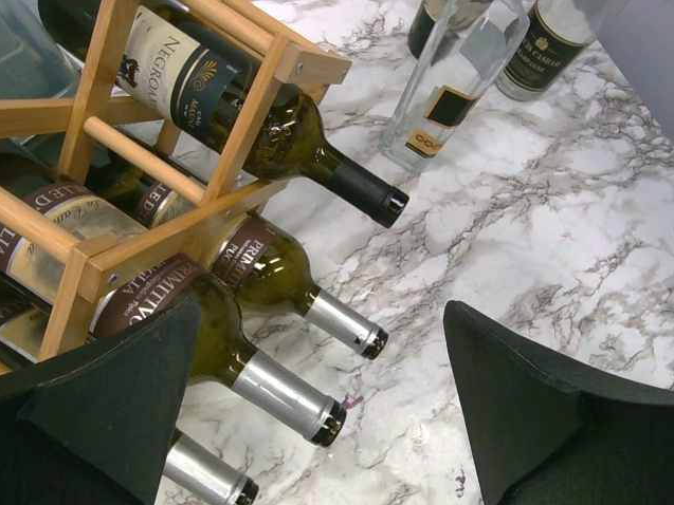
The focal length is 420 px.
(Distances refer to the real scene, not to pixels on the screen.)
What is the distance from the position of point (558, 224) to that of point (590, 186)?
8.3 centimetres

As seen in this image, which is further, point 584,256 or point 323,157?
point 584,256

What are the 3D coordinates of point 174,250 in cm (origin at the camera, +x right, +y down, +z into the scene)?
(-9.0, -0.1, 23.0)

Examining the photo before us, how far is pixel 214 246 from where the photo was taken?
0.314 meters

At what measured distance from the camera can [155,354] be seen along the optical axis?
114 millimetres

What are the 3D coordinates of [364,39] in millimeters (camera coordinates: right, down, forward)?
(36, -283, 550)

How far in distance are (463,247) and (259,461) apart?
312 mm

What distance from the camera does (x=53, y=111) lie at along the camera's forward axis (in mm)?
256

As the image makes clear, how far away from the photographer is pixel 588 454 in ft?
0.207

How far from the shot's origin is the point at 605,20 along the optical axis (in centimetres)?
44.4

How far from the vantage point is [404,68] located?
1.794 feet

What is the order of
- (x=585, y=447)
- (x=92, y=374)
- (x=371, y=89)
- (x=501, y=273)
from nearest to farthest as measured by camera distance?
(x=585, y=447) → (x=92, y=374) → (x=501, y=273) → (x=371, y=89)

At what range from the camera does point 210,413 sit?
38.1 cm

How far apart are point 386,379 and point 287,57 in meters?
0.314

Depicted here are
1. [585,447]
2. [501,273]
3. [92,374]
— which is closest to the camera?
[585,447]

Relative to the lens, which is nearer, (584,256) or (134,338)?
(134,338)

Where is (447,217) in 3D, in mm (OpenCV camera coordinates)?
(130, -42, 488)

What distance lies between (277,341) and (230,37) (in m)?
0.269

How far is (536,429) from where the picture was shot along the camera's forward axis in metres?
0.080

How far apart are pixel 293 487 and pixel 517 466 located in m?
0.342

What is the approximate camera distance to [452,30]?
1.055 feet

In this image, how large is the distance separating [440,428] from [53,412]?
1.316 feet

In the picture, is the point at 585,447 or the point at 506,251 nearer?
the point at 585,447
